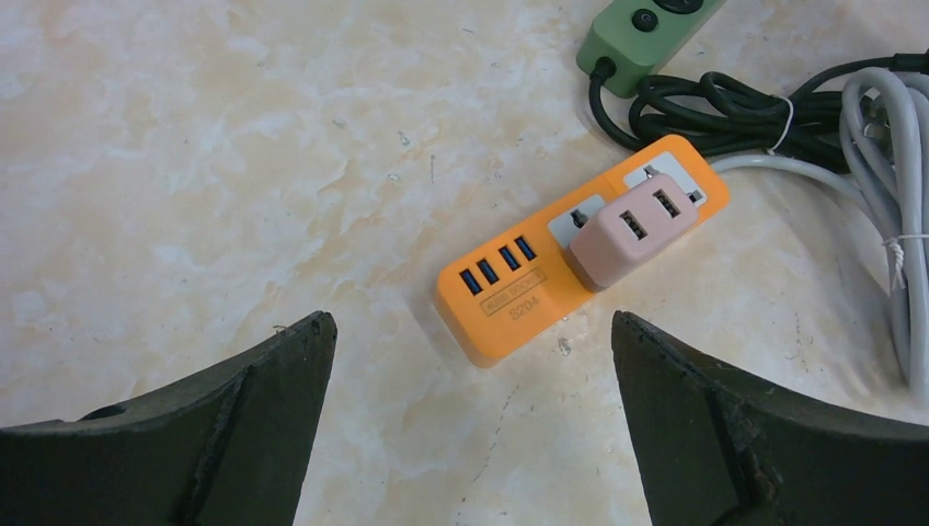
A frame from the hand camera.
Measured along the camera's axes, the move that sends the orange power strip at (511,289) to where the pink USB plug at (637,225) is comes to 4.6 cm right, 2.7 cm up and 3.2 cm back.
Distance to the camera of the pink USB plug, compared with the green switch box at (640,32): closer.
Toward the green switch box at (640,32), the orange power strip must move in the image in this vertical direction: up.
